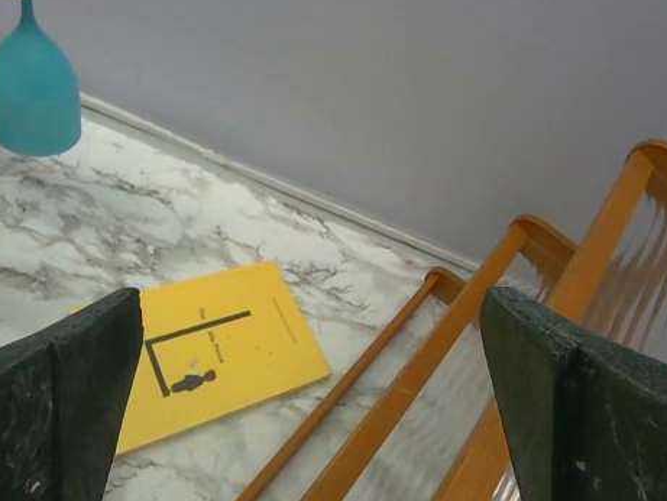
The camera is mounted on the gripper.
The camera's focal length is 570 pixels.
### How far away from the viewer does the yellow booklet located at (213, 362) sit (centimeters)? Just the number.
54.7

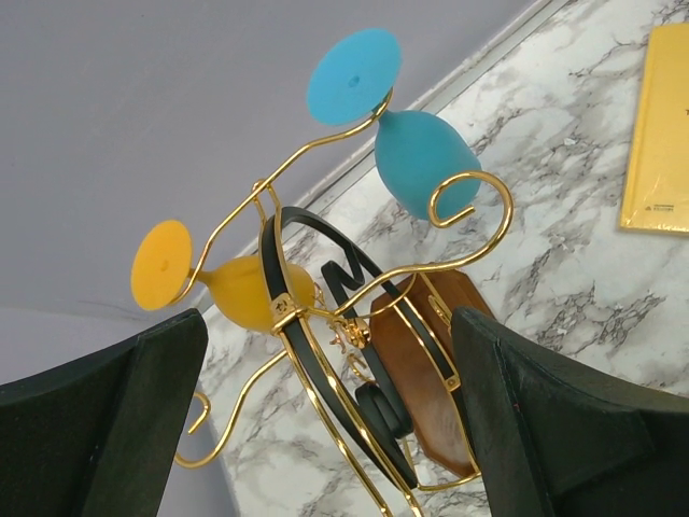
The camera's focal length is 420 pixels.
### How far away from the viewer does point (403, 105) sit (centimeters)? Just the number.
56.9

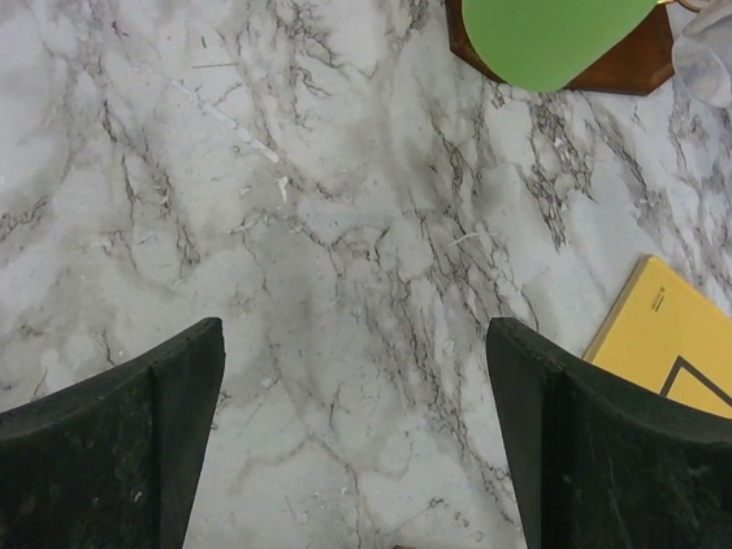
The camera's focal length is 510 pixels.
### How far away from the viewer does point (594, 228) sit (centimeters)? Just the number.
39.5

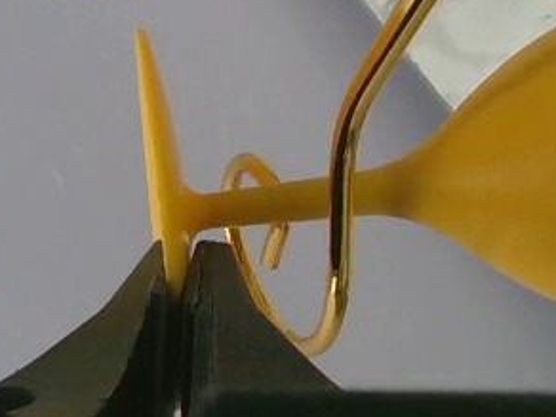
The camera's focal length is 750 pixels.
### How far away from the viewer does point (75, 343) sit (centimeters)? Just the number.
9.2

